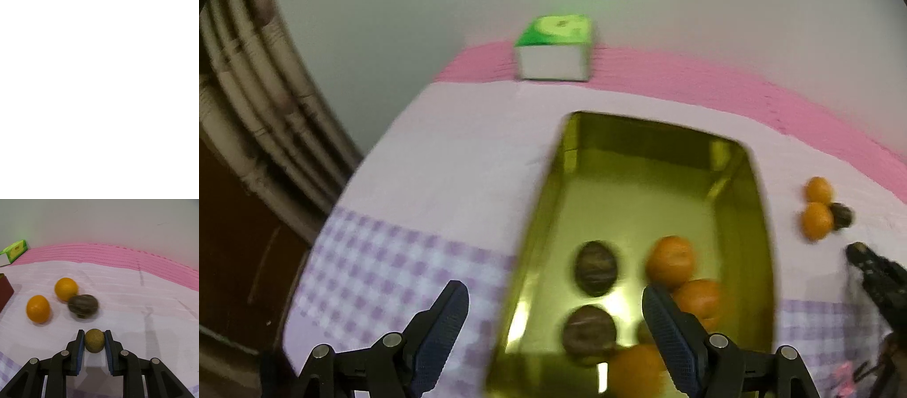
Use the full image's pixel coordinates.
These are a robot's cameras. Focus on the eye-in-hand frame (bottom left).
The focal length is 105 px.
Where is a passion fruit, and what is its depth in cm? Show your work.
Position in the image: (82, 305)
Edge pixels: (68, 308), (98, 305)
Size in the image = √((98 - 68)² + (308 - 305)²) = 30 px
Actual size ≈ 3.8 cm
Depth = focal length × actual size / size in the image = 105 × 3.8 / 30 = 13.3 cm
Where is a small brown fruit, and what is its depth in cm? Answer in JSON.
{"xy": [94, 340], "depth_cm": 10.4}
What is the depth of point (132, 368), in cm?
5.9
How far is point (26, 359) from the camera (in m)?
0.102
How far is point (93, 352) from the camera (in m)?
0.111
